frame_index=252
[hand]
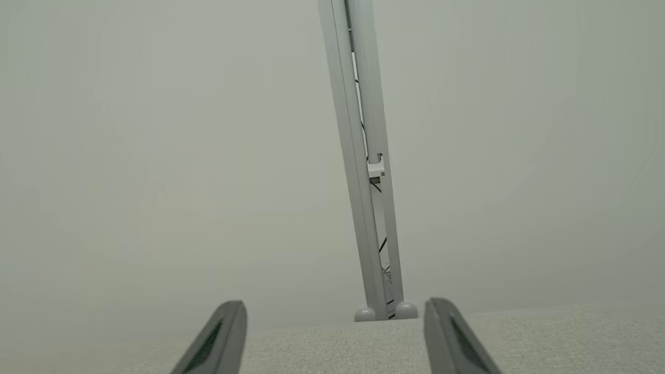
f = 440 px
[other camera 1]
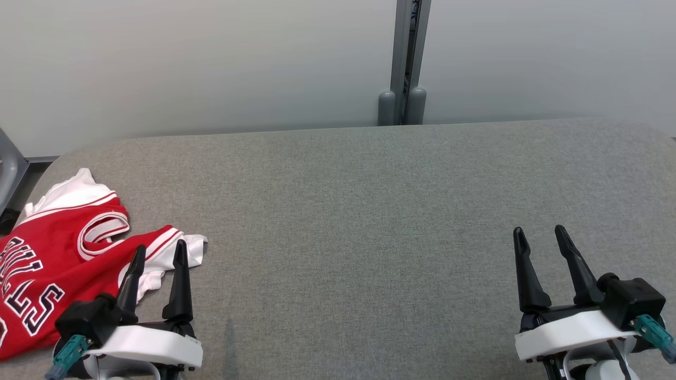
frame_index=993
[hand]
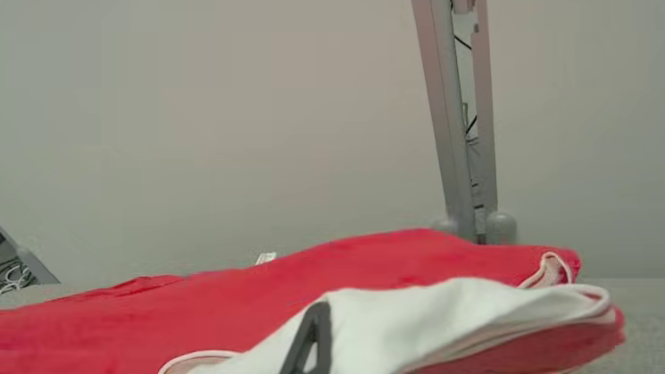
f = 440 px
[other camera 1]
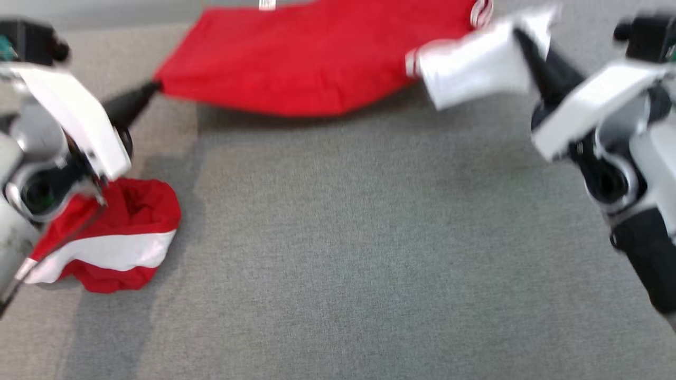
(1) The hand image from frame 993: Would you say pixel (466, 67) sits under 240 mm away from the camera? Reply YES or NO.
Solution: NO
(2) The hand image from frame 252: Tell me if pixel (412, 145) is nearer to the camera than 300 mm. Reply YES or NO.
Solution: NO
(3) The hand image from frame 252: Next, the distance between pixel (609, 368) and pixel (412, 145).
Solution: 408 mm
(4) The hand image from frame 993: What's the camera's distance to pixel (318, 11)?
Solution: 484 mm
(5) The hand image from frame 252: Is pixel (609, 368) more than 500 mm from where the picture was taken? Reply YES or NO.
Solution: NO
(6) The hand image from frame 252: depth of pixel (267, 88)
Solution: 660 mm
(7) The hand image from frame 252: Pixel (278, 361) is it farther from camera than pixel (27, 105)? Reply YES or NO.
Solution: NO
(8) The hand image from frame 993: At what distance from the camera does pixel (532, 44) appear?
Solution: 450 mm
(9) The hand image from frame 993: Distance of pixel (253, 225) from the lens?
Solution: 709 mm
